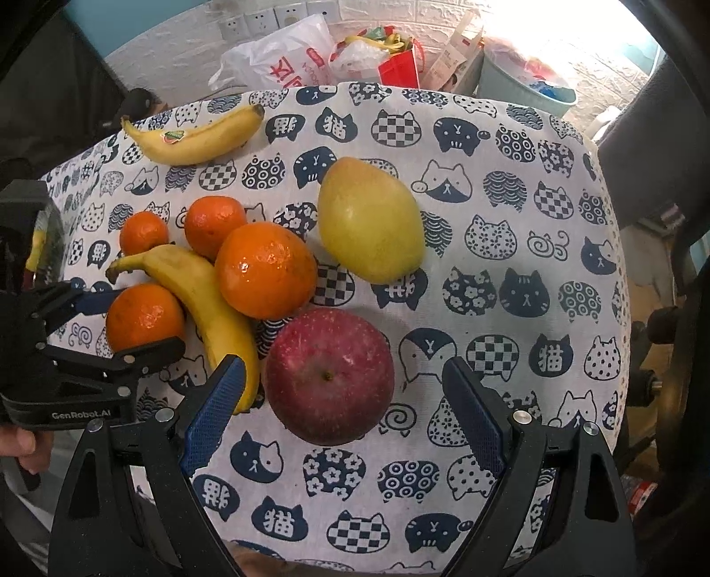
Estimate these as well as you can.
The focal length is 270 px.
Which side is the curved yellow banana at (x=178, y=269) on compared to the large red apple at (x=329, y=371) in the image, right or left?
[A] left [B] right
[A] left
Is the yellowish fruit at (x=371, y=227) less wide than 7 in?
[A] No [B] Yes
[B] Yes
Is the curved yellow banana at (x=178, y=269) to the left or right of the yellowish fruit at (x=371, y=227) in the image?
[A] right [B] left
[B] left
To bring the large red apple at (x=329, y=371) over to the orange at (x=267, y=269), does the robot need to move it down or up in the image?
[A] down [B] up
[B] up
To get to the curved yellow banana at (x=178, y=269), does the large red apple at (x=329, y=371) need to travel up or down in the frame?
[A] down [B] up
[B] up
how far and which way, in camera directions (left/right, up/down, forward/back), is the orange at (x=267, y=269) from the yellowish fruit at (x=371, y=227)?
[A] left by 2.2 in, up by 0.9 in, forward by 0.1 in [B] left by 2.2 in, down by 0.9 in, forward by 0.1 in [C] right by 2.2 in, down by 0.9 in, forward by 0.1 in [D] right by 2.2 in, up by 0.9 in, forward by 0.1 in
[B] left by 2.2 in, down by 0.9 in, forward by 0.1 in
